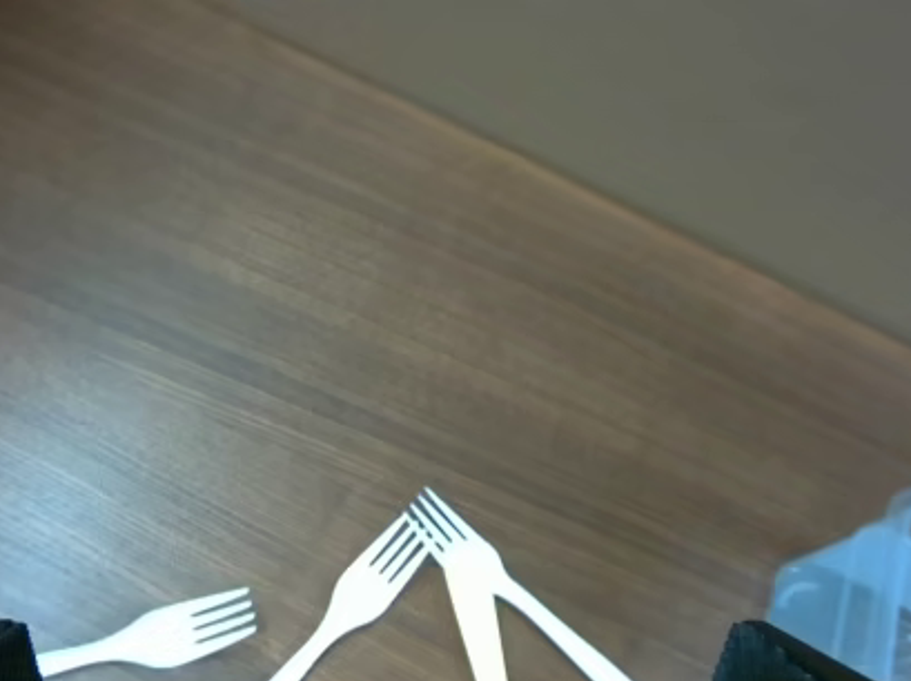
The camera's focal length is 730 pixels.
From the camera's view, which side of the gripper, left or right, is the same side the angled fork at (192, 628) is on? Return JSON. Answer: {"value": "left"}
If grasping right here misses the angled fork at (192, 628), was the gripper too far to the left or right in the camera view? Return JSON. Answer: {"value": "right"}
